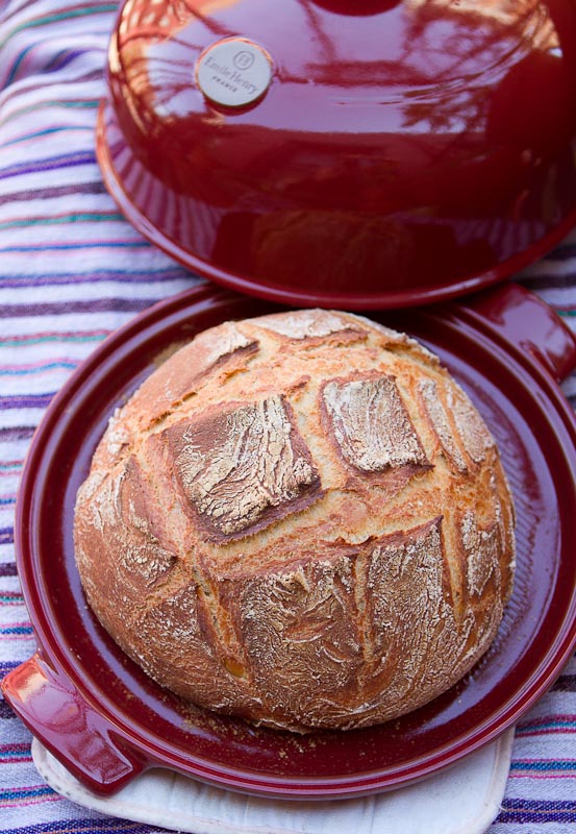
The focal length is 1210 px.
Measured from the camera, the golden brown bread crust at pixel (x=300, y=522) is 0.58 m away.
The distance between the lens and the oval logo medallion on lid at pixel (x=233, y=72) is 0.65 m.
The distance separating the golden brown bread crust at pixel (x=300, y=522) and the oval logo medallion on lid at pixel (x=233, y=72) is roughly 0.25 m.
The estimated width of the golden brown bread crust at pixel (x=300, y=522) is 0.21 m.
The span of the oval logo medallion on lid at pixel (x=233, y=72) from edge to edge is 0.04 m.
